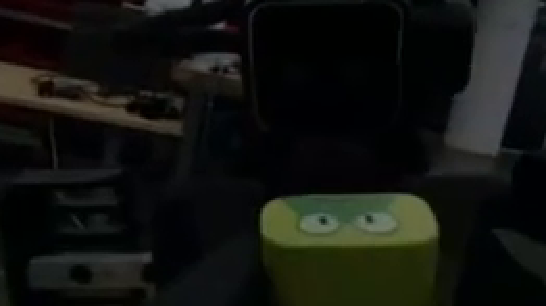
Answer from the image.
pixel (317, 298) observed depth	0.1 meters.
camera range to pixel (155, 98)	2.8 meters.
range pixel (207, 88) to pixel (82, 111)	0.5 meters.
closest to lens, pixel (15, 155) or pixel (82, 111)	Pixel (82, 111).
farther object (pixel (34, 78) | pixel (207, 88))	Pixel (34, 78).
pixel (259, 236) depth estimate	0.1 meters.
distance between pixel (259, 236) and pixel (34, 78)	3.0 meters.
